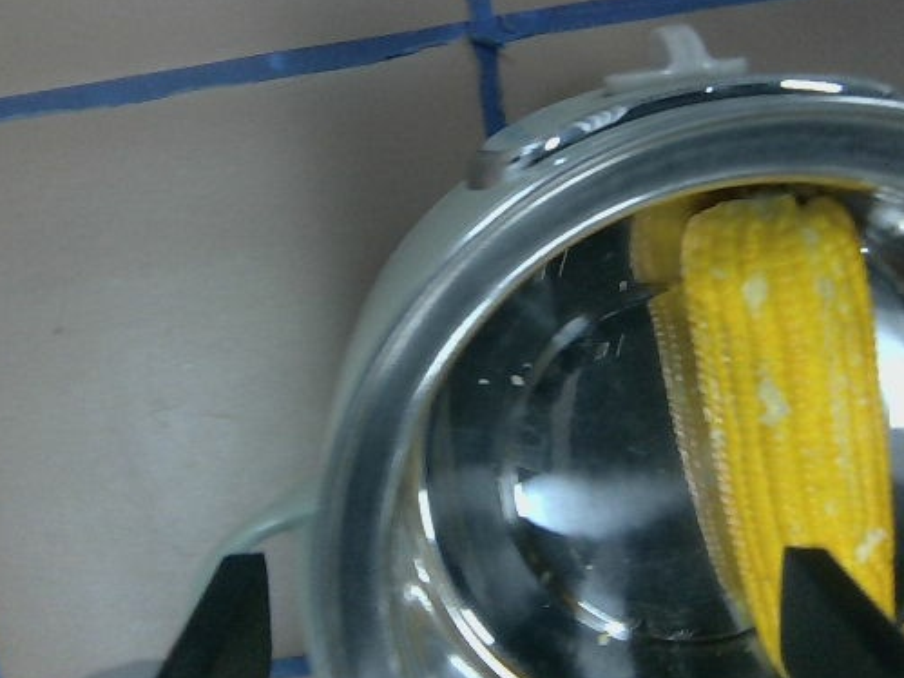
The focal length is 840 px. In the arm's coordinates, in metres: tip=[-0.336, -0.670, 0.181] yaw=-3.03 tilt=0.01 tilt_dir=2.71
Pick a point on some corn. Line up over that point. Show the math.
Corn: pixel (767, 319)
Spot straight below the gripper: (484, 392)
Error right in the image ≈ 0.084 m
Error up in the image ≈ 0.030 m
Image right, in the arm's axes = (cos(yaw), sin(yaw)) = (cos(-3.03), sin(-3.03)) = (-0.994, -0.111)
Image up, in the arm's axes = (-sin(yaw), cos(yaw)) = (0.111, -0.994)
Move = error right × image right + error up × image up = 0.084 × (-0.994, -0.111) + 0.030 × (0.111, -0.994) = (-0.080, -0.039) m
New position = tip + move = (-0.336, -0.670) + (-0.080, -0.039) = (-0.416, -0.709) m
Length of the move = √((-0.080)² + (-0.039)²) = 0.089 m
Already lined up (within 0.02 m)? 0.089 ≥ 0.02, so no
